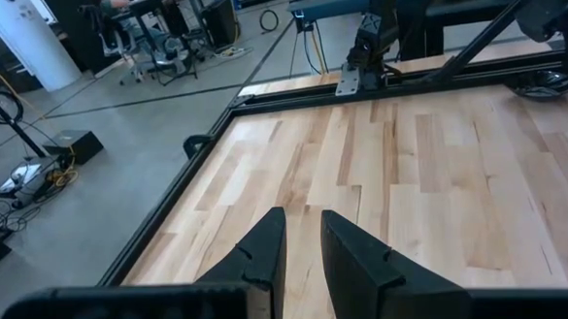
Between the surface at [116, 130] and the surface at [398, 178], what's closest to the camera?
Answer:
surface at [398, 178]
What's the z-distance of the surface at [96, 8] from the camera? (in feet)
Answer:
13.6
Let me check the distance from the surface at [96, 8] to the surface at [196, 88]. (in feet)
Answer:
6.2
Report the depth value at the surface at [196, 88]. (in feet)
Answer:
12.4
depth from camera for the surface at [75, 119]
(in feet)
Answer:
13.1
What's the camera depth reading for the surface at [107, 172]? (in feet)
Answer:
9.0
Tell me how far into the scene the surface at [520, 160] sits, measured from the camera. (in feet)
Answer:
1.5
